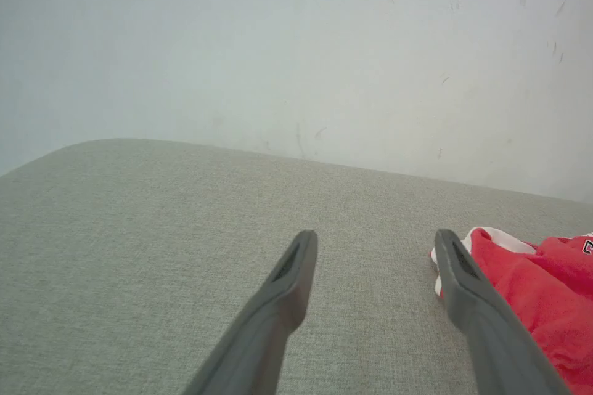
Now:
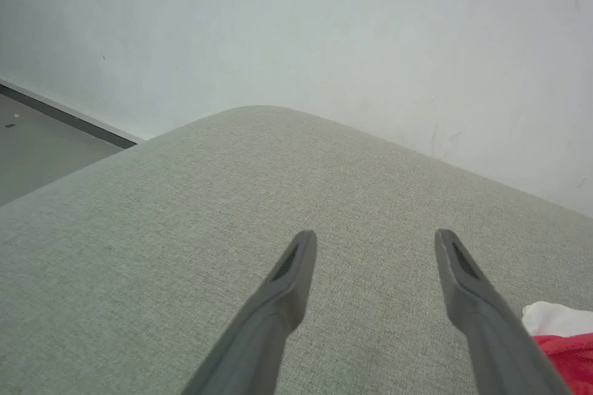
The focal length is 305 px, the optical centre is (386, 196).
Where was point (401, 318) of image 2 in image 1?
hidden
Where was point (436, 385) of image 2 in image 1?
[284, 372]
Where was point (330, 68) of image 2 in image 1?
[167, 86]
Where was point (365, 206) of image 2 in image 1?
[209, 222]
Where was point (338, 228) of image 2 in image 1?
[175, 253]
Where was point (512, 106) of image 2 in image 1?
[362, 95]
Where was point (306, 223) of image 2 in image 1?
[136, 257]
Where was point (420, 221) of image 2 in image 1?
[271, 223]
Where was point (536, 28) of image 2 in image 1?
[362, 19]
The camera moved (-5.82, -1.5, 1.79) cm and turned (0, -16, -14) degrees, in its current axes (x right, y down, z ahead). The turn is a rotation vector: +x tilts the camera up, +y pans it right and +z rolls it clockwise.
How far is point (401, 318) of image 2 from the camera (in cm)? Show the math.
Match in image 1: hidden, so can't triangulate
Estimated depth ~ 19.2 cm
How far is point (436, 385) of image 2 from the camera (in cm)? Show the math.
Match in image 1: (284, 372)
Lens distortion: small
Corrected for the turn = (284, 372) rotated by (0, 16, 14) degrees = (336, 342)
Disparity in x = 336 - 436 = -100 px
Pixels from centre = 336 - 386 = -50 px
Depth = (focal length * move right - pixels from centre * move ahead) / disparity = (305 * (-5.82) - (-50) * 1.79) / (-100) = (-1775.1 - (-89.5)) / (-100) = -1685.6 / (-100) = 16.9 cm
